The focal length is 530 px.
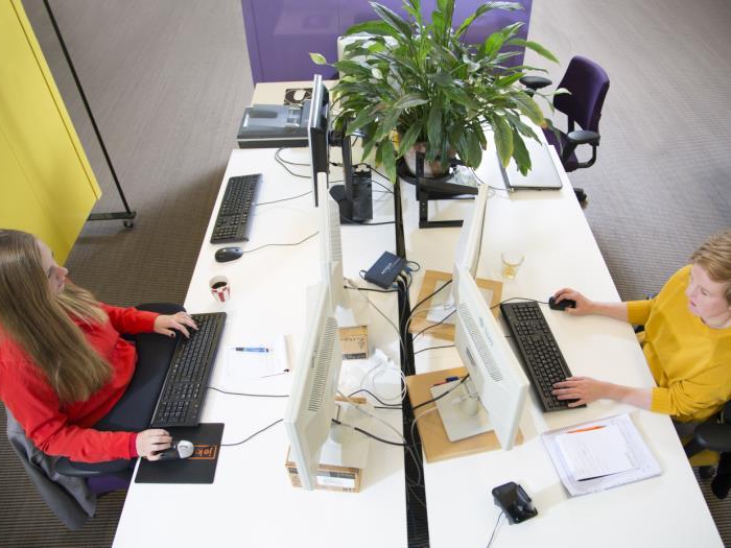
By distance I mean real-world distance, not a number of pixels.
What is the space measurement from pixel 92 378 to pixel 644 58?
16.9 feet

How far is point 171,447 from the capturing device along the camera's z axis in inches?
60.5

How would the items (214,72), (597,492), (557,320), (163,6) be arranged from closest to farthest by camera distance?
1. (597,492)
2. (557,320)
3. (214,72)
4. (163,6)

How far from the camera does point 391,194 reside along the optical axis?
2438mm

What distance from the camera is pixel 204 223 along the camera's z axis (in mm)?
3379

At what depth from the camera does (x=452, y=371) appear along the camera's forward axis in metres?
1.72

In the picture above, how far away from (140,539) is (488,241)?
159 cm

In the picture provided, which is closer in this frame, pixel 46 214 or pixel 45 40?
pixel 46 214

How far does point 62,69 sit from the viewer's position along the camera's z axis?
184 inches

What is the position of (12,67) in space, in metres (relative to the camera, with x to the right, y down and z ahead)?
(-1.71, -1.00, 2.59)

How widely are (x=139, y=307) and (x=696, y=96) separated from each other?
4.54 meters

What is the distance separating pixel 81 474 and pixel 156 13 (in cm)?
534

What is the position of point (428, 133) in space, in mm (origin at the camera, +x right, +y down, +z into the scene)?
(233, -519, 1934)

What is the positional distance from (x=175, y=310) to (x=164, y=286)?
45.9 inches

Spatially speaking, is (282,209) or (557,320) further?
(282,209)

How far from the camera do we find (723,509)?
81.7 inches

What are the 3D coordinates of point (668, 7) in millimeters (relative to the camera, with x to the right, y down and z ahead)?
(3201, -2810, 5492)

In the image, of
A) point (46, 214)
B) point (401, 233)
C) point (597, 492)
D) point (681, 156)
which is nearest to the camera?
point (597, 492)

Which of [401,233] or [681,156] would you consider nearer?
[401,233]

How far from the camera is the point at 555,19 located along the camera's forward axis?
17.4ft

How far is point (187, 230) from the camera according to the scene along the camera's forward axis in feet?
11.0

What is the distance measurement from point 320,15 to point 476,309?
120 inches

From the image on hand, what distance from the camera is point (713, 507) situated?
2080mm
